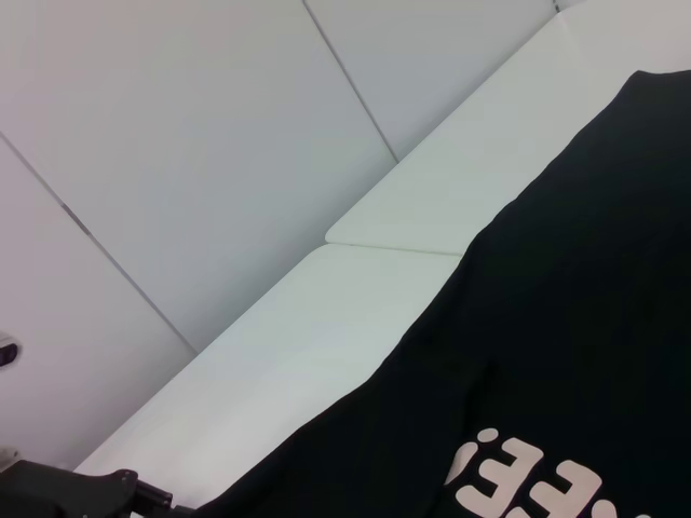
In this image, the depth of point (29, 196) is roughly 73 centimeters.
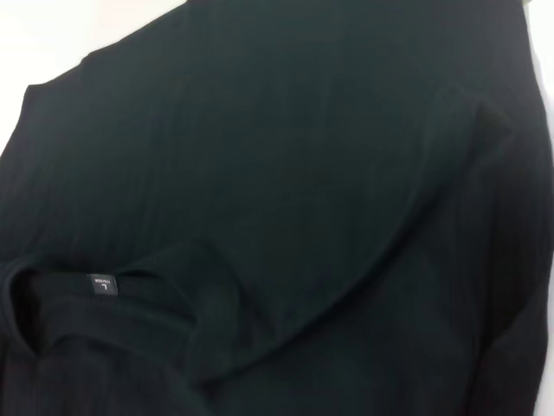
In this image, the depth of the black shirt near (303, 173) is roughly 32 centimeters.
